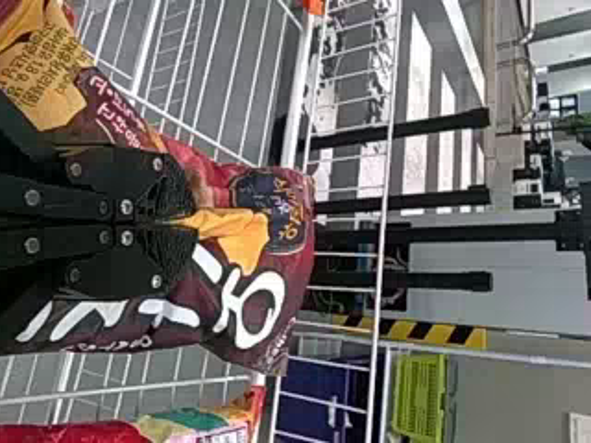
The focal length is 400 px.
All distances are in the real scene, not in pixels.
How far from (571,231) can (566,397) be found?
804mm

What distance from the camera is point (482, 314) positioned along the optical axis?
1.593m

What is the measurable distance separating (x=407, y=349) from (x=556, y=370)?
534 mm

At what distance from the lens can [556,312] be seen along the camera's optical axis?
142.2 centimetres

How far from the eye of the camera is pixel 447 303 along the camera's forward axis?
5.557ft

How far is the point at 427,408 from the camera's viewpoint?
137.0 centimetres

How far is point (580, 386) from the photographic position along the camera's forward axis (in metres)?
1.302

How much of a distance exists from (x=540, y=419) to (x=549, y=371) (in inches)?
6.75

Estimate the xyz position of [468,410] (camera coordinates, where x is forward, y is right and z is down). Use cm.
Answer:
(152.5, 68.5, 75.2)

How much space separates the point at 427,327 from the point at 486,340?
0.814 ft

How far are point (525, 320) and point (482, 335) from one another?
0.577 ft

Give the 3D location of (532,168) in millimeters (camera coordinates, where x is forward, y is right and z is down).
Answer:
(6339, 3963, -881)

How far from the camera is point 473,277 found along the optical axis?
1.235 m

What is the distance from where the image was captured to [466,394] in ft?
5.061

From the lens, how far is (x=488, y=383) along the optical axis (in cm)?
149.9

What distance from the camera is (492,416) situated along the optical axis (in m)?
1.462

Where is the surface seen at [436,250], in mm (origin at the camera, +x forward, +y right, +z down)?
(1769, 643, 130)
